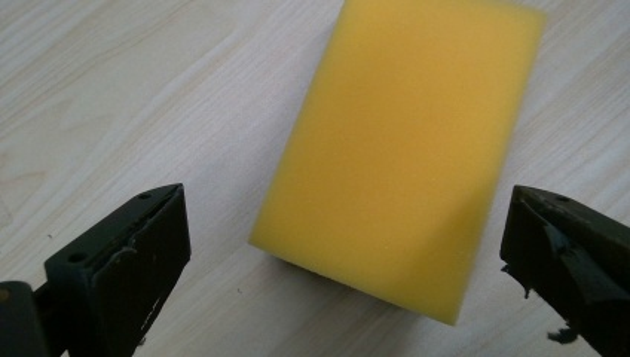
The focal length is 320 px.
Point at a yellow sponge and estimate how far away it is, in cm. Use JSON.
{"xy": [379, 198], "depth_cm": 10.7}
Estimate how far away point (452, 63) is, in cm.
11.3
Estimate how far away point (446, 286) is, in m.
0.10
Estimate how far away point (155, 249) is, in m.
0.07
